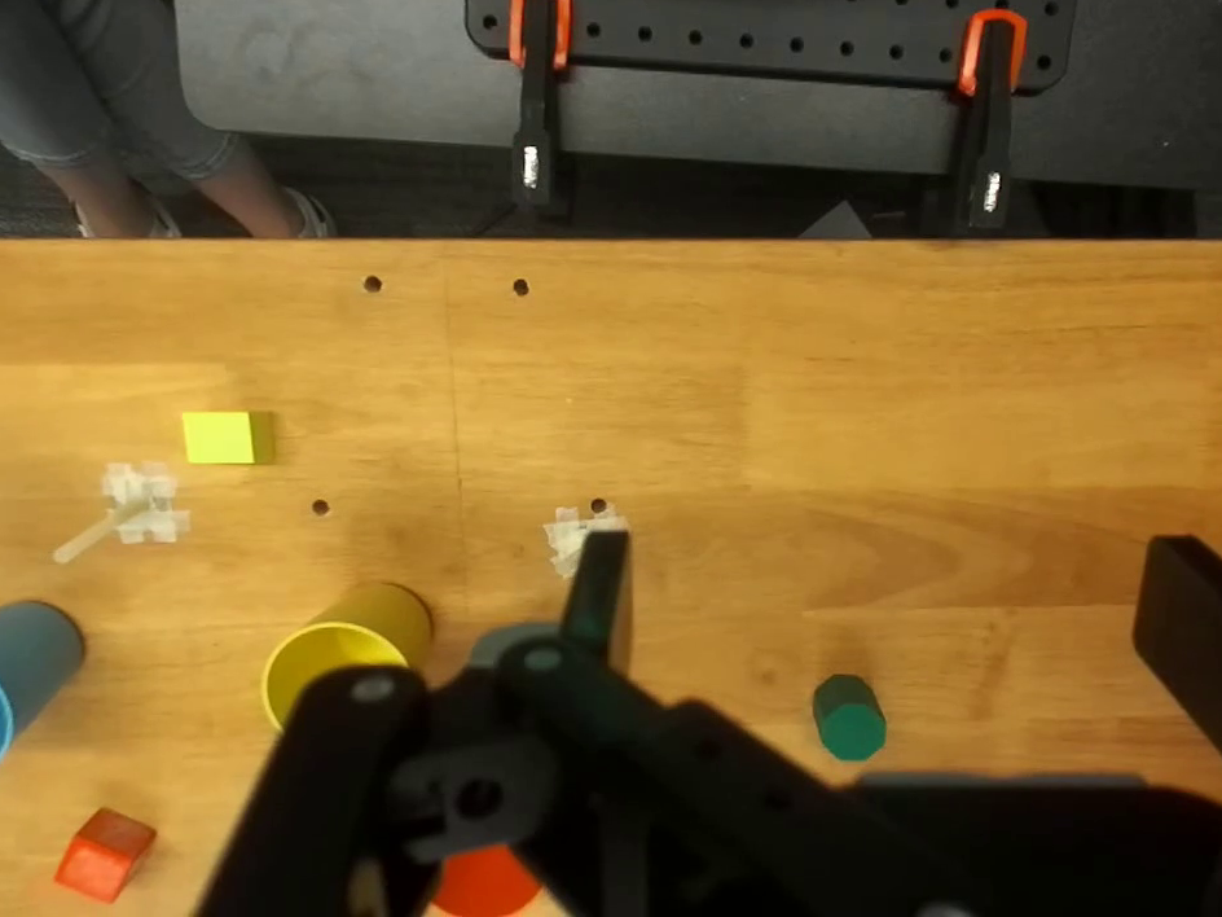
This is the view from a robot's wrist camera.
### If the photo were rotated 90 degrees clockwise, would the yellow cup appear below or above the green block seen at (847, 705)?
above

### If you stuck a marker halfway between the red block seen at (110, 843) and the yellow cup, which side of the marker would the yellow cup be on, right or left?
right

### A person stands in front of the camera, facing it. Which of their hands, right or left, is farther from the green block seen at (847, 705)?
right

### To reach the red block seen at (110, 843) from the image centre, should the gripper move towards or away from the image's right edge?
away from

